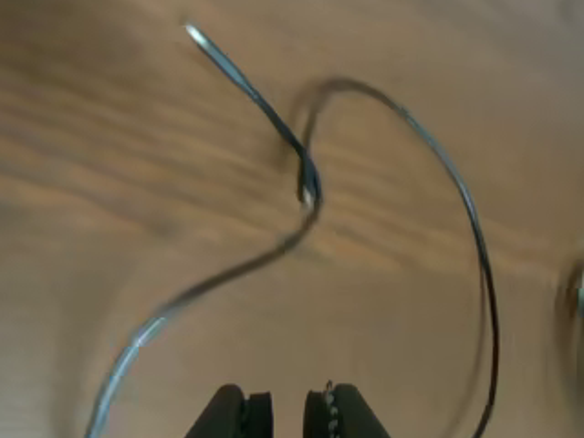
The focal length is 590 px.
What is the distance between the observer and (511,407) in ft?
1.46

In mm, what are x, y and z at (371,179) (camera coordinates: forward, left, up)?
(389, -52, 26)

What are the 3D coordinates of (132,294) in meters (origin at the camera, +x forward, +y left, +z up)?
(0.293, 0.079, -0.037)

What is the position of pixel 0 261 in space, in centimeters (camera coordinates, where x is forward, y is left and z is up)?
(26.1, 12.9, -1.9)

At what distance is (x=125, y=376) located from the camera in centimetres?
28.7

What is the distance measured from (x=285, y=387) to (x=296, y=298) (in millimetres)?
51

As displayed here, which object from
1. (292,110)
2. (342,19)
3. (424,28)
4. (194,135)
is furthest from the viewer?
(424,28)

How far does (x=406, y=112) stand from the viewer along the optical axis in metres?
0.41

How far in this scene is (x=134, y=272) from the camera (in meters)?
0.29

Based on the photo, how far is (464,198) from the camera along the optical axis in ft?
1.44

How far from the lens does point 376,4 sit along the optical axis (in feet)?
1.34

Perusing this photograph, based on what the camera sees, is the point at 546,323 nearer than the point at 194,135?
No

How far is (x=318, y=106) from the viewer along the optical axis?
0.37 meters

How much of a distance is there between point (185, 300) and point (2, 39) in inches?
5.99

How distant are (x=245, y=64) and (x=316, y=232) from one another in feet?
0.35

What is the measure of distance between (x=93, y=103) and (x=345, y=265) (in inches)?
6.91

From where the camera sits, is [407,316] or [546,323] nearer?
[407,316]

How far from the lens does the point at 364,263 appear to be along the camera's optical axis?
0.38 metres

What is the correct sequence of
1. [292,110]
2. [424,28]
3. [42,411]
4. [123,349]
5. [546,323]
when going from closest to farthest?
[42,411], [123,349], [292,110], [424,28], [546,323]

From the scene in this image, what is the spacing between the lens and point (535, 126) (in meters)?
0.50

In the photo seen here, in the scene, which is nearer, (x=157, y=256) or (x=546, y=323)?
(x=157, y=256)

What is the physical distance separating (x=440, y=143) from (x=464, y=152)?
2.6 cm

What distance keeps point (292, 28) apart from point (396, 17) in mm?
94
